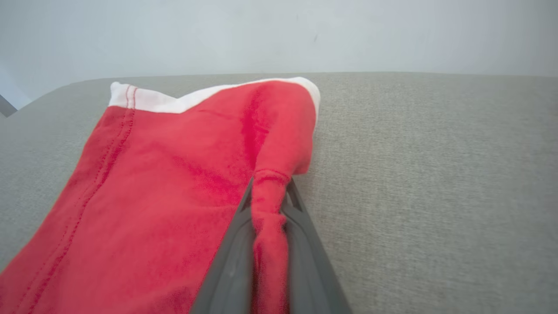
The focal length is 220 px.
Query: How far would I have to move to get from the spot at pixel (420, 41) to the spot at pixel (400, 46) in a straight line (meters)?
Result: 0.031 m
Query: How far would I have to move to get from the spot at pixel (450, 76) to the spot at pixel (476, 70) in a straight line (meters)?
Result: 0.197 m
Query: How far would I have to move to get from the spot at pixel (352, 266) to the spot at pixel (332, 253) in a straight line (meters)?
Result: 0.013 m
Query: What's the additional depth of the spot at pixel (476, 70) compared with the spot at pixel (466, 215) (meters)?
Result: 0.247 m
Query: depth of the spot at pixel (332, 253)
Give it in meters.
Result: 0.129 m
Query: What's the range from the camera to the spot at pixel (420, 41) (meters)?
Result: 0.372 m
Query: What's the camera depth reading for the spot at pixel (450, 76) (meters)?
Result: 0.264 m
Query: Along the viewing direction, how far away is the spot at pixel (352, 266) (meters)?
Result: 0.122 m
